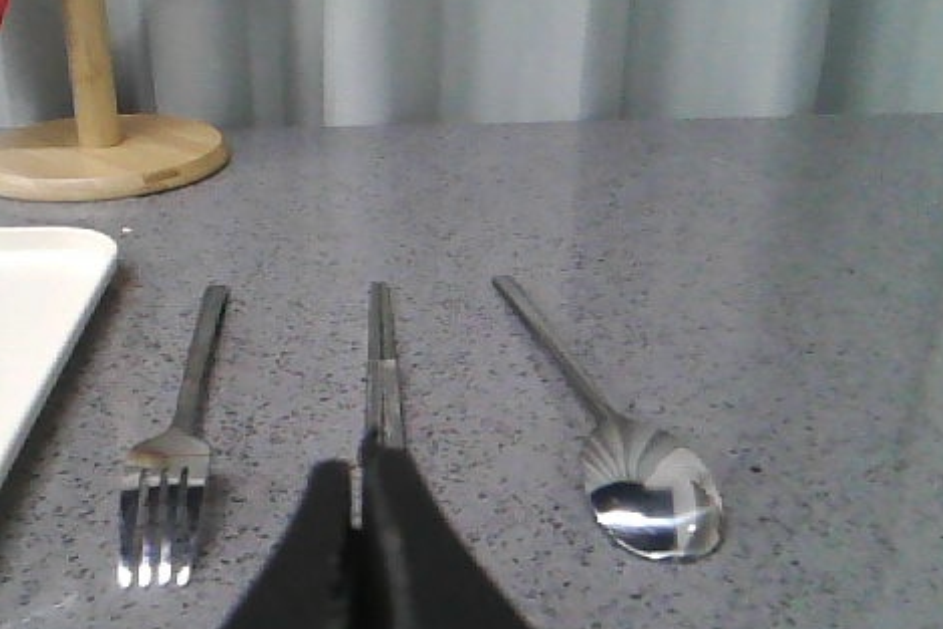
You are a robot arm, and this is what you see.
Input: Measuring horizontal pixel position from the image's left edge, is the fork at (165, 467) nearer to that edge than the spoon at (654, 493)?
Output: Yes.
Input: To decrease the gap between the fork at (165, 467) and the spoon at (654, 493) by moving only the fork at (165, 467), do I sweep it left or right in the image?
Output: Right.
